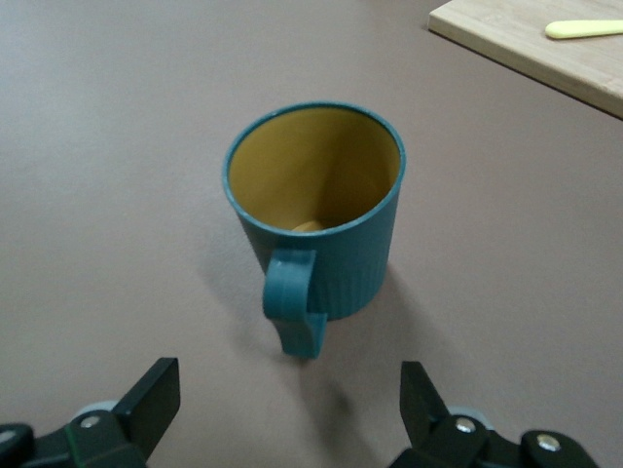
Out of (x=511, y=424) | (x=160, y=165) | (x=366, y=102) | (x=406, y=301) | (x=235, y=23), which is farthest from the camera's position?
(x=235, y=23)

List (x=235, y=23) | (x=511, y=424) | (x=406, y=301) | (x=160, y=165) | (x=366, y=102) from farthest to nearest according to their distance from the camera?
(x=235, y=23) → (x=366, y=102) → (x=160, y=165) → (x=406, y=301) → (x=511, y=424)

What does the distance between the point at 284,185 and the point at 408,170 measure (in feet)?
0.366

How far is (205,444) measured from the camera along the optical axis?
19.4cm

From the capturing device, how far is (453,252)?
0.245 meters

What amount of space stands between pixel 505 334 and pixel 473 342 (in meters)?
0.019

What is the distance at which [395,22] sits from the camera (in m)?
0.412

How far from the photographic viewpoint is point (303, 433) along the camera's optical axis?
0.193 m

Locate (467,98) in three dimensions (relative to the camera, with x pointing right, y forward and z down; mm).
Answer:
(134, 329, -122)

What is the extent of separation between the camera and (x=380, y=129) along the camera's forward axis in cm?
18.2

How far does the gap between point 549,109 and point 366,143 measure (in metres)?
0.213

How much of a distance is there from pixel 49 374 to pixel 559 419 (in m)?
0.282

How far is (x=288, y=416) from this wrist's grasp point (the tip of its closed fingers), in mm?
47

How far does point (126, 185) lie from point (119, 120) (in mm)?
91

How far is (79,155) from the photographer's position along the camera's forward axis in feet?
1.091

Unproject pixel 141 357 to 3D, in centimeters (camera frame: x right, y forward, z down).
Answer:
(-10.3, 22.3, 7.1)

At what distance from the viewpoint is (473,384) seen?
0.652 feet

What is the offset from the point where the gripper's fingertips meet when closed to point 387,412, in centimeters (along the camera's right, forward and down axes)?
(4.8, 3.1, 2.8)

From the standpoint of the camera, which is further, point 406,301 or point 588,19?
point 588,19

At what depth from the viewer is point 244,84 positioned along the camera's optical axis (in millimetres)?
371

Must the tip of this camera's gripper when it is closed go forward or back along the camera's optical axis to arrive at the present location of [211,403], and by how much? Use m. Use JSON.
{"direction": "forward", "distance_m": 0.041}

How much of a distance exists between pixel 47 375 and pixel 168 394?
134mm

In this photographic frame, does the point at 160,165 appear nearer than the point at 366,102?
Yes

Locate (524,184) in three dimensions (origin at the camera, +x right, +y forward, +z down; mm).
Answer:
(151, 271, -39)

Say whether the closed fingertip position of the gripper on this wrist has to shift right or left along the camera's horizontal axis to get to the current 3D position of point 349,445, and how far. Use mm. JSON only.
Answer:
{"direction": "right", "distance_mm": 28}

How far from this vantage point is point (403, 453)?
0.086 meters

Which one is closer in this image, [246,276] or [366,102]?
[246,276]
